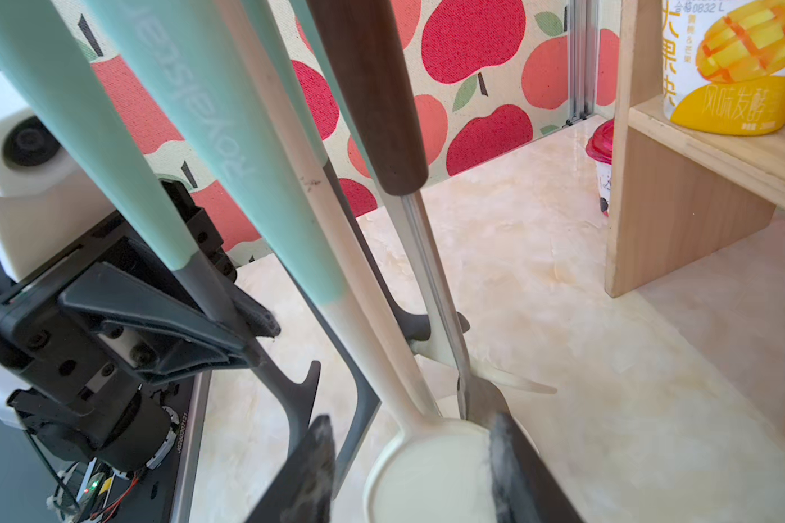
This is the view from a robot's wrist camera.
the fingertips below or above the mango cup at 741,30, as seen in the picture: below
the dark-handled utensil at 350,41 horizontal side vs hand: left
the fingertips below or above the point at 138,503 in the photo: above
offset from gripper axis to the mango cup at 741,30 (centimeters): right: 17 / up: 8
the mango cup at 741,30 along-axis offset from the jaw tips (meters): 0.16
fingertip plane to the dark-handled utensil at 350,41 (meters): 0.04
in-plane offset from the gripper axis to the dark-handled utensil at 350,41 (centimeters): left: 2 / up: 8
